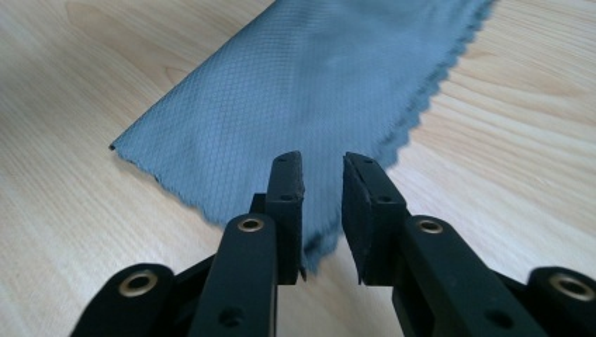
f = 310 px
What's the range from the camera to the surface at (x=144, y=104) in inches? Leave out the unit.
7.0
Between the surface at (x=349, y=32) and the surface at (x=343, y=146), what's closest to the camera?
surface at (x=343, y=146)
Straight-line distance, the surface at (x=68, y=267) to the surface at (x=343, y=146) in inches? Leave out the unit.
5.4
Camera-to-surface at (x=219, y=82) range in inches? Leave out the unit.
6.8
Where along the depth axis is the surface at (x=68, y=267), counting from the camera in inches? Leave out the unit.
5.2
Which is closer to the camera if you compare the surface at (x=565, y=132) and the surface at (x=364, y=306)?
surface at (x=364, y=306)
